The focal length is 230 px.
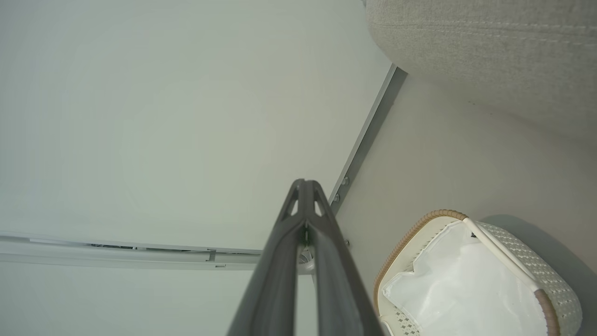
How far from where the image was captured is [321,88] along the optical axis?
69.9 centimetres

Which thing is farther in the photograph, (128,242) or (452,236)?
(128,242)

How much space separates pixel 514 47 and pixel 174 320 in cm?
94.1

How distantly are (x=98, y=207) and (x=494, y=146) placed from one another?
45.41 inches

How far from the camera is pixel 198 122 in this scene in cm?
68.4

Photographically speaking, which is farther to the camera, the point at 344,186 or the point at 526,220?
the point at 344,186

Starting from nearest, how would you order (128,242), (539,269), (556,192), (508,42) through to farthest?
1. (508,42)
2. (539,269)
3. (556,192)
4. (128,242)

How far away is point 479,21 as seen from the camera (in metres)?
0.178

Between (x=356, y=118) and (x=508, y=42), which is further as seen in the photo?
(x=356, y=118)

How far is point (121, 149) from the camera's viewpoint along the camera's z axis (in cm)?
67.5

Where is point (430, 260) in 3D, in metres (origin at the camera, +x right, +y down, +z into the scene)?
(0.278, 0.160, 0.481)

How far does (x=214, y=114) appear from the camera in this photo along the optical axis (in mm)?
682

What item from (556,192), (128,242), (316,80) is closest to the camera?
(556,192)

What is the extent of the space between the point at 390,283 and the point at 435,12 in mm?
495

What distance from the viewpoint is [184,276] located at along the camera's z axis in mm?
845

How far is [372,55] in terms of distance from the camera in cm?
66.8

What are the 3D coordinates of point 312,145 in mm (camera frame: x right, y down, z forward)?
(50, -136, 808)

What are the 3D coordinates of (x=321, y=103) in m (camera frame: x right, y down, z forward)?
(0.071, -0.255, 0.725)

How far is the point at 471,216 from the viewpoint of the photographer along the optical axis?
1.614 ft

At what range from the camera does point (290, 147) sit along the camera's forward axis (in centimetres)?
79.7

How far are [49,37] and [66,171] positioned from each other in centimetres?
38.1

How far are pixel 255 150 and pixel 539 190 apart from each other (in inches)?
27.57

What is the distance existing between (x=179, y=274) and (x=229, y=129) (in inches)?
22.49
